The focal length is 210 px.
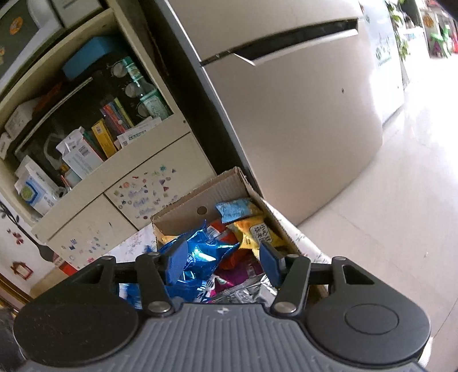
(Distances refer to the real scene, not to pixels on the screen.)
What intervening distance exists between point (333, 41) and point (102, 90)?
24.35 inches

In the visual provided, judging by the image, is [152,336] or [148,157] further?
[148,157]

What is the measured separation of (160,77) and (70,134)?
242mm

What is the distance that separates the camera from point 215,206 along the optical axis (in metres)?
0.40

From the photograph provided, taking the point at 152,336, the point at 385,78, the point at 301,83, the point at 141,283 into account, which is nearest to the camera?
the point at 152,336

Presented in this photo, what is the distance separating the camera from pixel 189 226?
0.40 m

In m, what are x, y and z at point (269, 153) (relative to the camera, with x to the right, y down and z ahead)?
(0.109, -0.098, 0.484)

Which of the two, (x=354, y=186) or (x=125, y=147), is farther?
(x=354, y=186)

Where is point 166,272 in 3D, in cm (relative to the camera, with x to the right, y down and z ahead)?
(-2.6, 3.6, 9.1)

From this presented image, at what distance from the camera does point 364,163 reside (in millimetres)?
671

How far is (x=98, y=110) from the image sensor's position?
44.7 cm

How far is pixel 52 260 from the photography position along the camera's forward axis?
94.3cm

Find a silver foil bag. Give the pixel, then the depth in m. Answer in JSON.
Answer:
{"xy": [246, 294], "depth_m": 0.208}

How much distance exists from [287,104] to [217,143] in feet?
0.81

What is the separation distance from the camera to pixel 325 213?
2.177 ft

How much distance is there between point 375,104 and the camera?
0.57m

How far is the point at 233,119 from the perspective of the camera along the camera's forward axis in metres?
0.41

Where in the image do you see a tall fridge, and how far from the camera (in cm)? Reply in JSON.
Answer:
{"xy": [286, 114], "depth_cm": 44.9}

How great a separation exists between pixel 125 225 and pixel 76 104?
0.36 m
